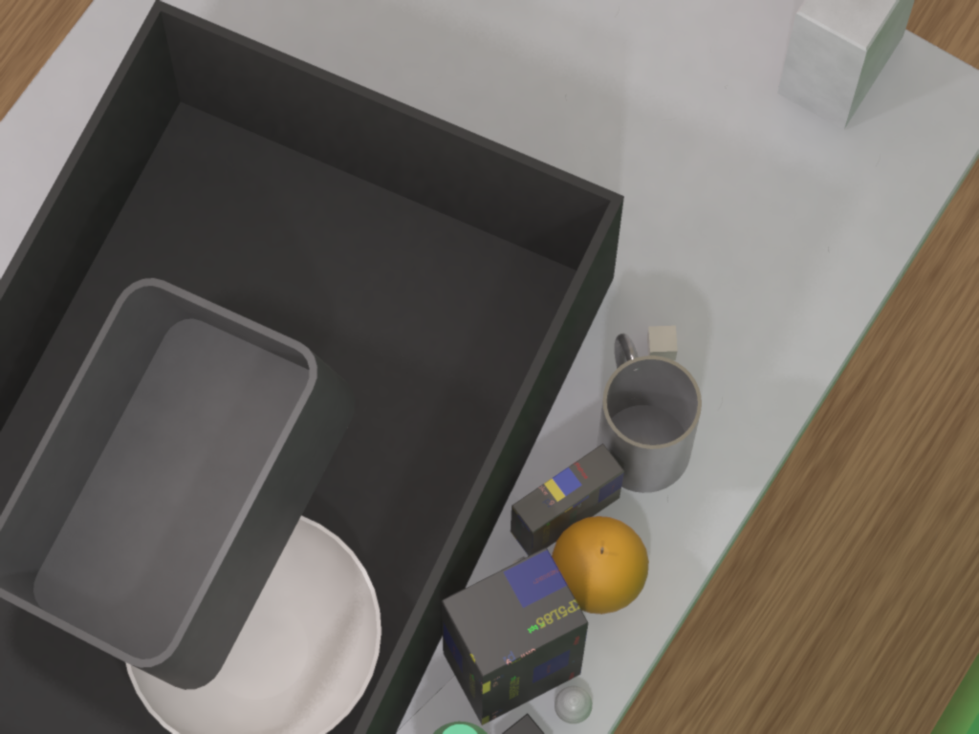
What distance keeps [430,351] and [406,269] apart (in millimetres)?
74

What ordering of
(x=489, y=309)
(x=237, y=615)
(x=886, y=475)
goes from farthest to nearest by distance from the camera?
1. (x=886, y=475)
2. (x=489, y=309)
3. (x=237, y=615)

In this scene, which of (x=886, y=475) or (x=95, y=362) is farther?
(x=886, y=475)

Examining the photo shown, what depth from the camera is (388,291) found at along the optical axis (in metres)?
2.377

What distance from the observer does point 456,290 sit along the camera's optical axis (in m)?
2.378

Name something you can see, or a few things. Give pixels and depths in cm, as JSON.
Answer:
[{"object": "bin", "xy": [170, 482], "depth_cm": 223.8}, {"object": "ball", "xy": [573, 704], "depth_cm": 223.4}]

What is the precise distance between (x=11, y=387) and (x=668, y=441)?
52.5 centimetres

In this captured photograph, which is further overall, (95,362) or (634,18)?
(634,18)

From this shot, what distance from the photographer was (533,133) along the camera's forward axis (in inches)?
95.63

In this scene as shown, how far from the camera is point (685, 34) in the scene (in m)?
2.461

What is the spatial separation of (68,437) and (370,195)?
354 mm

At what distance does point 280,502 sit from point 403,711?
205 millimetres

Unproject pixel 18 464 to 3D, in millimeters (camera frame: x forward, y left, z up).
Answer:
(2324, 376, -77)

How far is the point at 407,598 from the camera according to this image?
228.9 centimetres

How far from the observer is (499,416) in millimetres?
2341

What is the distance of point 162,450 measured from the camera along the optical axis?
7.376ft

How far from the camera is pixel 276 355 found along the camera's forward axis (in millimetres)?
2242

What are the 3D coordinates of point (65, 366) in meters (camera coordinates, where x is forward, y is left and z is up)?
(2.353, 0.342, 0.000)
